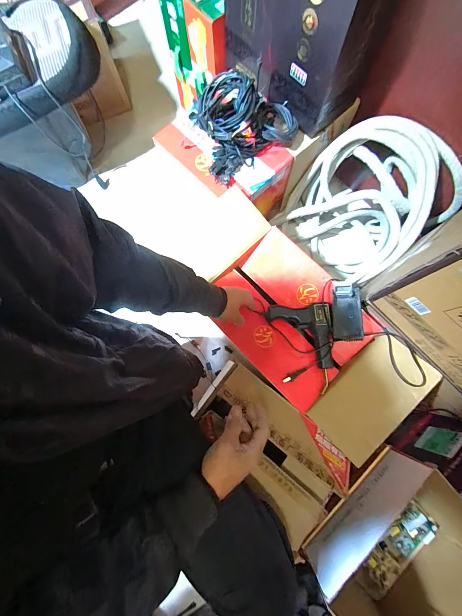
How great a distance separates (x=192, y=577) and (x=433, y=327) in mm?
595

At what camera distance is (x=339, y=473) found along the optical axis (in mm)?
543

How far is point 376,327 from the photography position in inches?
27.41

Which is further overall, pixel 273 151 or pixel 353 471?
pixel 273 151

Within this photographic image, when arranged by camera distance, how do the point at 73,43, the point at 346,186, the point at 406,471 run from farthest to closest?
the point at 346,186
the point at 73,43
the point at 406,471

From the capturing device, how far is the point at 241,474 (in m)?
0.406

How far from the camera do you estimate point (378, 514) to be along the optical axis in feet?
1.603

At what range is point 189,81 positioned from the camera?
0.951 m

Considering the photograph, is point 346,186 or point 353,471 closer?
point 353,471

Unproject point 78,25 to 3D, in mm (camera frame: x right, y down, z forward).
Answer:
(-406, -751, 740)

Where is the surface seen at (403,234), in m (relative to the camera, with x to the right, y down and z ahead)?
(0.503, -0.214, 0.809)

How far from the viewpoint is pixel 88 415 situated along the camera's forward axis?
261 millimetres

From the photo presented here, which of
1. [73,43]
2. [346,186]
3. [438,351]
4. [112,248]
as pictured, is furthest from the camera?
[346,186]

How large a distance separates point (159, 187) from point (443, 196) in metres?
0.945

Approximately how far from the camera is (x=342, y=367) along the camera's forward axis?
0.680 m

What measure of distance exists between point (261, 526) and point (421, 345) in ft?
1.581

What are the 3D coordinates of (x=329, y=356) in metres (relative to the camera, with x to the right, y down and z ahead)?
(0.229, 0.112, 0.645)

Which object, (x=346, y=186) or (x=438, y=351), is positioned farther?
(x=346, y=186)

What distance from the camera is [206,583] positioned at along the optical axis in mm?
417

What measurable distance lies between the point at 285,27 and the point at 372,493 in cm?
101.4

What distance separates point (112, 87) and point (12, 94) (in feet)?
1.459

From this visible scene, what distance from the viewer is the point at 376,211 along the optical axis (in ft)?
2.999

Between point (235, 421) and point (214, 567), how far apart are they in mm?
229
